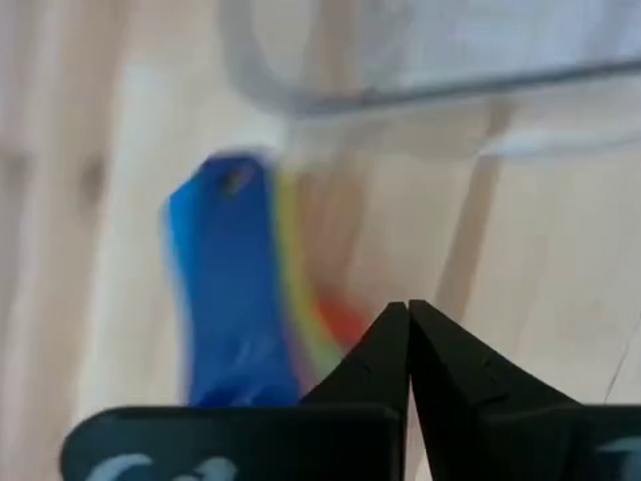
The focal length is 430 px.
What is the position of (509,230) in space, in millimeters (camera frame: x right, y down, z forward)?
(86, -5, 188)

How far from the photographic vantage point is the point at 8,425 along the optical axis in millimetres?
267

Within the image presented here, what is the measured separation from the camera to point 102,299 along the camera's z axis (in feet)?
0.794

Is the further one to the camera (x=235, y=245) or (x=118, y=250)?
(x=118, y=250)

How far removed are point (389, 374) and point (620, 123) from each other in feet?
0.572

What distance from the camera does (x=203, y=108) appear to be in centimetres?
21.5

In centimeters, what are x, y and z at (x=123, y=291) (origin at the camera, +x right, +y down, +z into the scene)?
(-10.3, 2.7, 23.8)

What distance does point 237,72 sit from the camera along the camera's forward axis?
0.687 feet

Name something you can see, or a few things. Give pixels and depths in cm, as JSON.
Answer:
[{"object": "fanned flat handles", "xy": [235, 286], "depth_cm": 15.0}]

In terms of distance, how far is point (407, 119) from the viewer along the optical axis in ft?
0.635

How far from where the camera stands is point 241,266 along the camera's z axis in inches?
5.95

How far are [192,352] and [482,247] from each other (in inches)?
5.08

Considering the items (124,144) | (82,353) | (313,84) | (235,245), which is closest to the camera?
(235,245)

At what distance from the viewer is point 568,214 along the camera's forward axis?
7.16 inches

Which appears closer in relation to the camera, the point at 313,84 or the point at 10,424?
the point at 313,84

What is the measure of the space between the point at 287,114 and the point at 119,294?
0.130 metres

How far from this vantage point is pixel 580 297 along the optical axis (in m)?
0.184

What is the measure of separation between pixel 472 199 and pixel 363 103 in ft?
0.217
